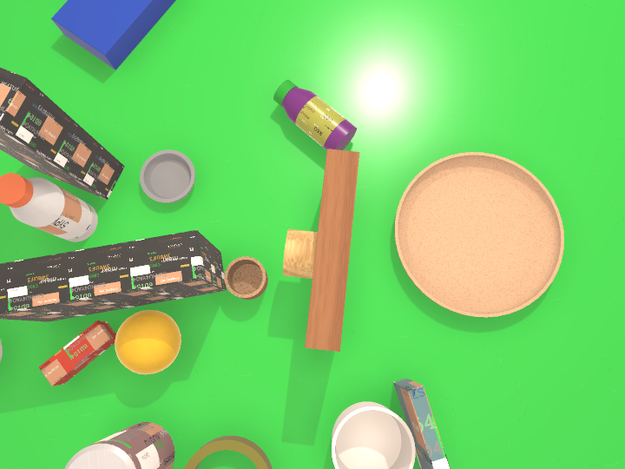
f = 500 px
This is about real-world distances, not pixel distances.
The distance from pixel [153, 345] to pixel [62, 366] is 4 inches.
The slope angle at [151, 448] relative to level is 90 deg.
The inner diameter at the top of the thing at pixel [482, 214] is 7 inches.
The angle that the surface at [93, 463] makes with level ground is 0 deg.
